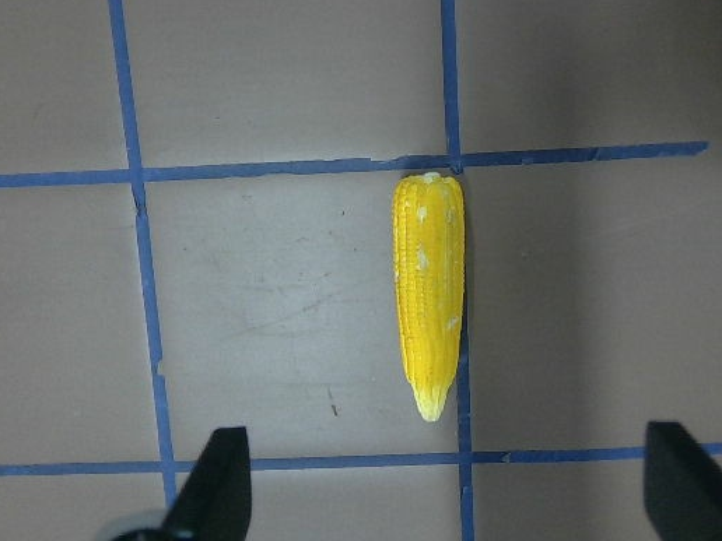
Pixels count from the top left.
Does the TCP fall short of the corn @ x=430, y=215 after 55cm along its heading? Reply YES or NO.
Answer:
NO
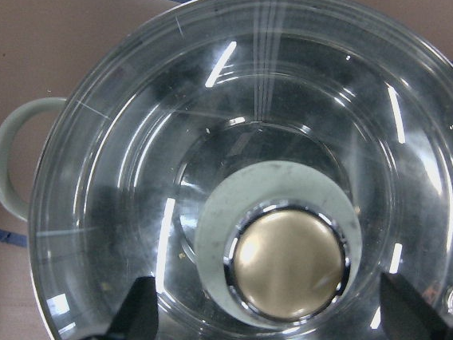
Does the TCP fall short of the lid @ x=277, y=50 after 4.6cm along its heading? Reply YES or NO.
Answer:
YES
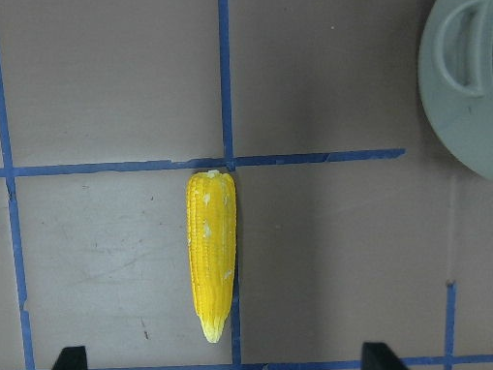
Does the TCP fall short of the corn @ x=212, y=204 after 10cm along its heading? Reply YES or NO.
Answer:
YES
